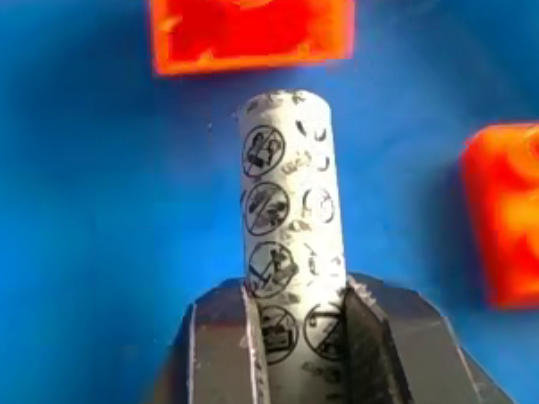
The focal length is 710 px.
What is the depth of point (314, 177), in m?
0.100
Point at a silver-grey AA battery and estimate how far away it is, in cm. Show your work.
Pixel: (292, 222)
Opposite edges: (246, 262), (343, 257)
Span in pixels = sqrt((343 - 246)^2 + (262 - 257)^2) = 97 px
True span: about 1.3 cm
Depth = focal length * true span / span in pixels = 710 * 1.3 / 97 = 9.5 cm
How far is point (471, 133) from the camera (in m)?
0.135
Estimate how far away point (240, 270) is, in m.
0.123
